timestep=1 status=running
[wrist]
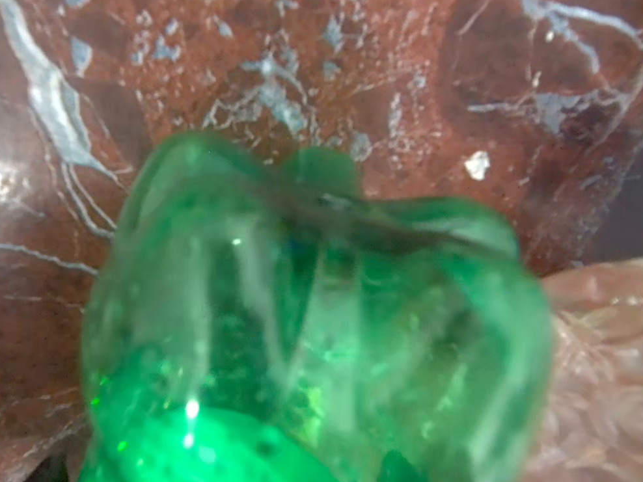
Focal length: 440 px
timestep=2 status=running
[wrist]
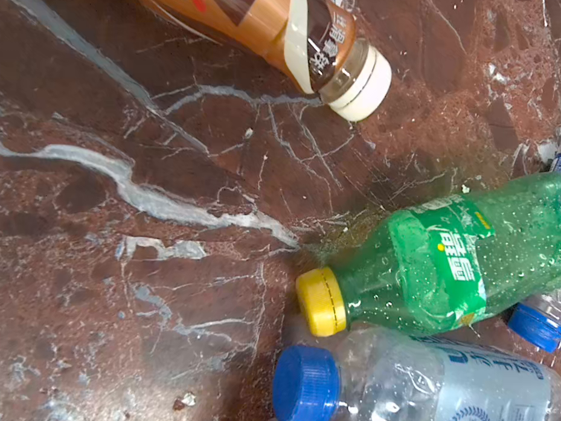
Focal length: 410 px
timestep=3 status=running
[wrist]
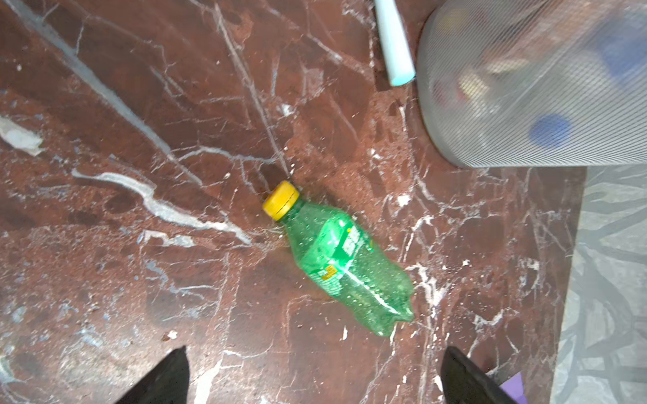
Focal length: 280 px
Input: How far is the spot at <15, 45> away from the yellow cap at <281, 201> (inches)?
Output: 7.2
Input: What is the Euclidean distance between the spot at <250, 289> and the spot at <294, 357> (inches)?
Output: 3.1
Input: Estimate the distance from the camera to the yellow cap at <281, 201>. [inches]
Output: 8.8
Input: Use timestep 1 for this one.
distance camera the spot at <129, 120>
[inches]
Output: 3.0
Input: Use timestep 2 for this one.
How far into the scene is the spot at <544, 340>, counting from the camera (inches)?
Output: 9.1
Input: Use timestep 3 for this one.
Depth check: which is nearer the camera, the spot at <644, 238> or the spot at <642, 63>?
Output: spot at <642, 63>
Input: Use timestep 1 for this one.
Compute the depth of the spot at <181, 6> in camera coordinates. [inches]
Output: 2.9
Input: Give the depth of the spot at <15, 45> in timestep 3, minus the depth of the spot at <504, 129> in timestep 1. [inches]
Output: 2.0
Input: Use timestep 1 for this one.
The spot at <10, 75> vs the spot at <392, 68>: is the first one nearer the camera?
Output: yes
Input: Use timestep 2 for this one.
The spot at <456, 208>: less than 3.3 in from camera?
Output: no
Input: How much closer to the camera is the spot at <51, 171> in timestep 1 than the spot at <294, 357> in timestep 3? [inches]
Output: 7.4
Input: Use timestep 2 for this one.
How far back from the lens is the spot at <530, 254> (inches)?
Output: 7.1
